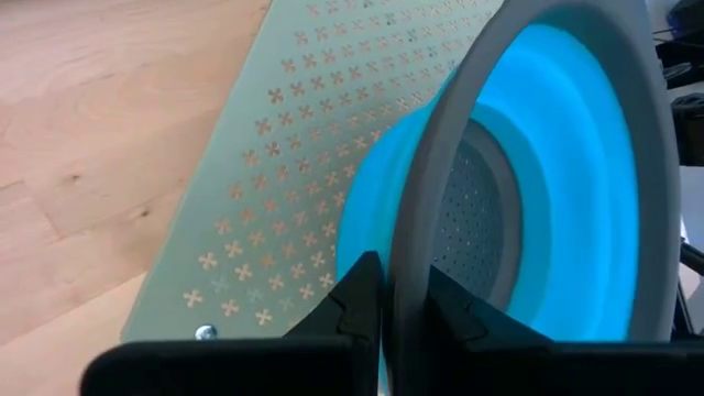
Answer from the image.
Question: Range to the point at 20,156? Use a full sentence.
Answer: The point at 20,156 appears at a camera distance of 23.8 cm.

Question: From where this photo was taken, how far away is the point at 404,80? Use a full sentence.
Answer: The point at 404,80 appears at a camera distance of 19.4 cm.

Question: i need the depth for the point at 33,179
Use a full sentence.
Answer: Looking through the camera, the point at 33,179 is about 24.1 cm away.

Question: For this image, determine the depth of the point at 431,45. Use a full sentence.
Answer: The point at 431,45 lies at roughly 20.3 cm from the camera.

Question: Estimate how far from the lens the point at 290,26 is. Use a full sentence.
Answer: In this image, the depth of the point at 290,26 is roughly 16.5 cm.

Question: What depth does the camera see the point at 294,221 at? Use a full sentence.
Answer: The camera is separated from the point at 294,221 by 16.4 cm.

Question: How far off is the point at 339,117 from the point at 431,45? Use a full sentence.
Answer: The real-world distance between the point at 431,45 and the point at 339,117 is approximately 7.6 cm.

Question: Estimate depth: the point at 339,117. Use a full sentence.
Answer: The camera's distance to the point at 339,117 comes out to 17.5 cm.

